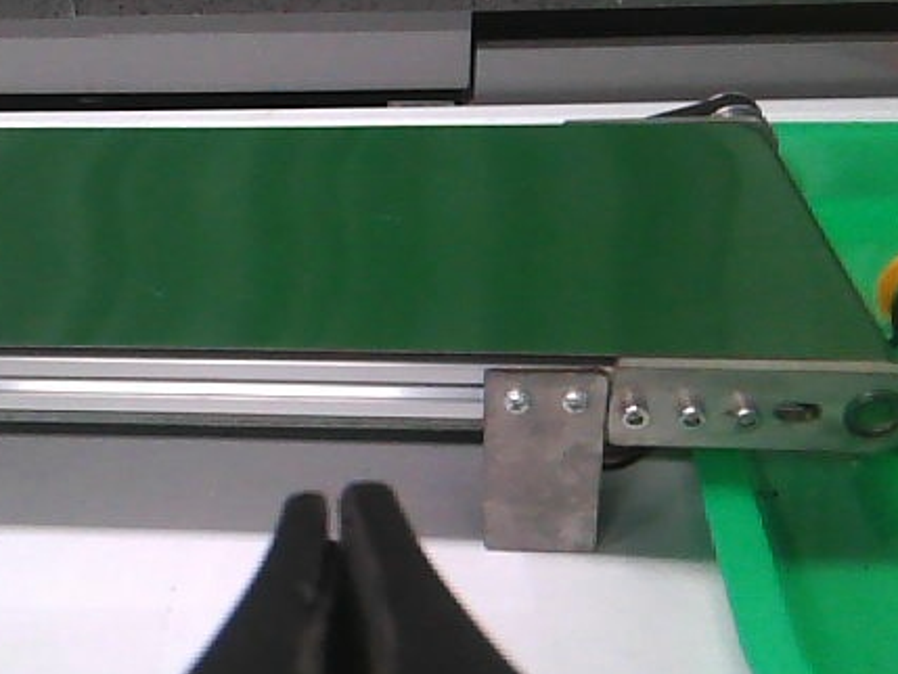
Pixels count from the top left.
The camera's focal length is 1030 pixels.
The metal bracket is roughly 3 cm across.
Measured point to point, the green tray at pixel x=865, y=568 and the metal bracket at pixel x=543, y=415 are 11 cm apart.
